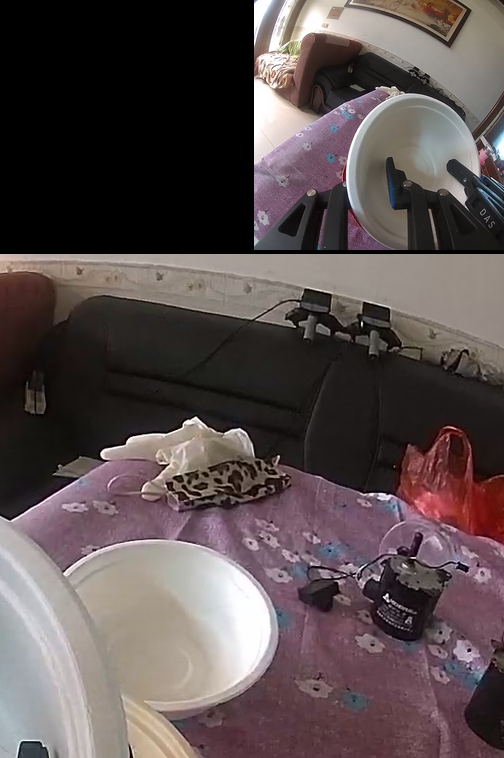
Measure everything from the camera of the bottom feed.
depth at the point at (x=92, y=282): 70.0 in.
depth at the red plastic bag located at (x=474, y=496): 46.6 in.
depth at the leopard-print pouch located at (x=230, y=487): 25.0 in.
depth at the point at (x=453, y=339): 63.4 in.
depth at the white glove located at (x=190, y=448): 25.7 in.
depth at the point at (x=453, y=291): 61.3 in.
